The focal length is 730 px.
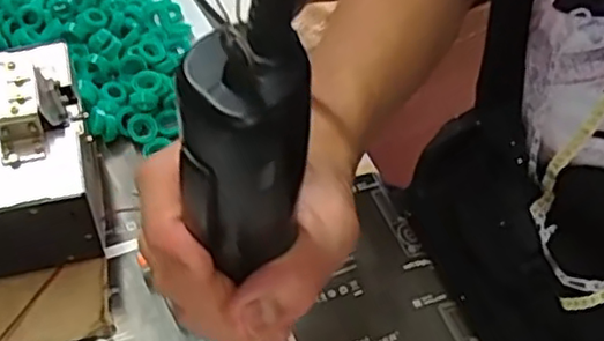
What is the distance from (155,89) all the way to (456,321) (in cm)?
26.4

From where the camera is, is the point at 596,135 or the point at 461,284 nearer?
the point at 596,135

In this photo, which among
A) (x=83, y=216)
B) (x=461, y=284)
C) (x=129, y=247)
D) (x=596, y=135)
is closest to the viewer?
(x=596, y=135)

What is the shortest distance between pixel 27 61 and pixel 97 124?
0.291 ft

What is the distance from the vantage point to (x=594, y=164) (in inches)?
15.07

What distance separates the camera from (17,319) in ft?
1.426

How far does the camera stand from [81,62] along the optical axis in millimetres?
540

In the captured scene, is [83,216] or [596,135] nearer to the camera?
[596,135]

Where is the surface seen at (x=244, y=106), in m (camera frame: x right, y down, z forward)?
(-0.016, -0.017, 0.190)

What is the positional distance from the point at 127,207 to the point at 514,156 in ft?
0.882

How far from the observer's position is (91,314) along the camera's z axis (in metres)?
0.439

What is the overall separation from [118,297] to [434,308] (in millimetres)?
199

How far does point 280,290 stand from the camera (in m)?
0.256

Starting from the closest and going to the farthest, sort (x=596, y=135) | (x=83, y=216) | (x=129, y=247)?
(x=596, y=135)
(x=83, y=216)
(x=129, y=247)

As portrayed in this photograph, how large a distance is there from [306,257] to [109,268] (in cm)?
23.9

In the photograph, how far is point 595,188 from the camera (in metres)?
0.389

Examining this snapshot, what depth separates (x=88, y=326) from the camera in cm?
43.7

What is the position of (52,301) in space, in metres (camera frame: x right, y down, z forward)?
(-0.156, 0.081, 0.443)

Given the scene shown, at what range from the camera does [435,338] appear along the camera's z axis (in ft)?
1.502

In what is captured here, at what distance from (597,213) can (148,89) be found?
1.015 feet

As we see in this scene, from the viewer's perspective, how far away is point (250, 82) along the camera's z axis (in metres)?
0.193

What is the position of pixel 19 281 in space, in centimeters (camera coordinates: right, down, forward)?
(-18.0, 7.1, 45.0)

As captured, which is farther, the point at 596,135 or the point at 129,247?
the point at 129,247
